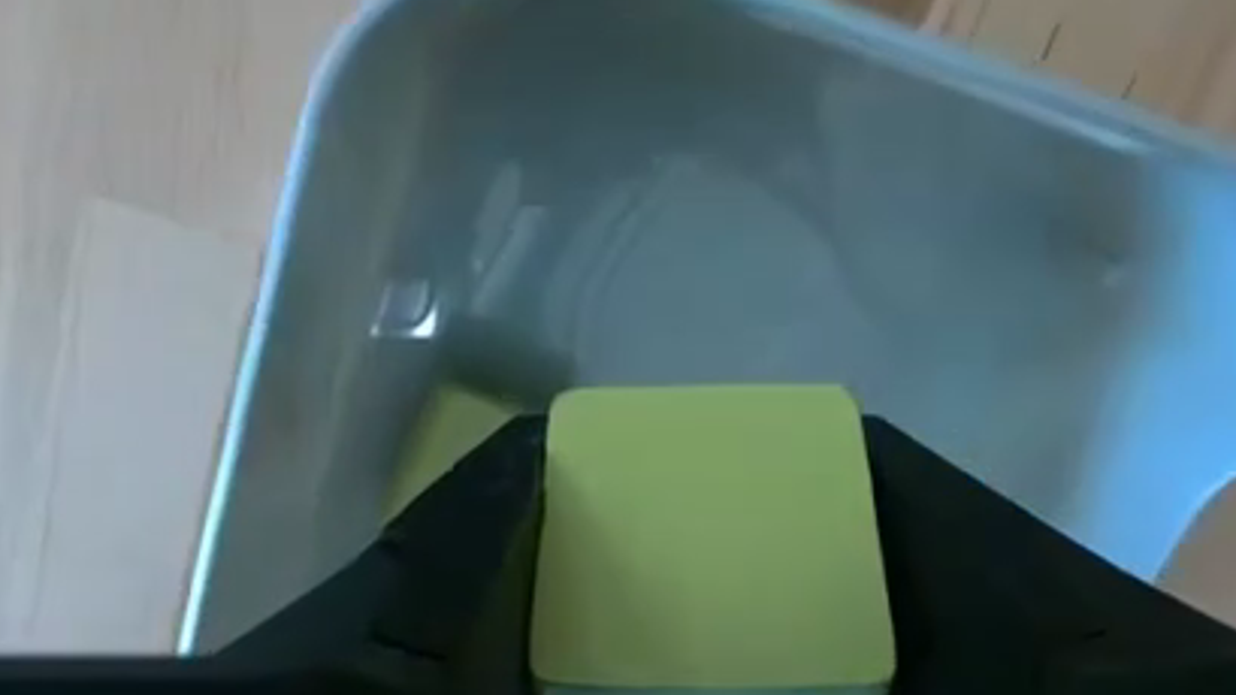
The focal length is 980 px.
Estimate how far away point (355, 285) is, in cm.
16.8
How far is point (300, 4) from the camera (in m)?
0.155
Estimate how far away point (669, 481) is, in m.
0.089
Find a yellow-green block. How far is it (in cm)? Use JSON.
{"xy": [711, 539], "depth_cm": 8.5}
